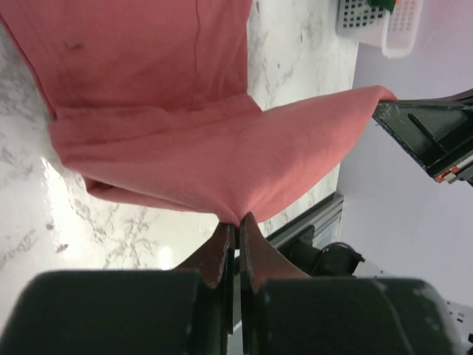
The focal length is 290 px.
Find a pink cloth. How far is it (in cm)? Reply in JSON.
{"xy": [158, 123], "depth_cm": 28.8}
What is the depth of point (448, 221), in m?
0.722
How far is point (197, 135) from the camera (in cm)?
30.2
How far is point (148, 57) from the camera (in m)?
0.274
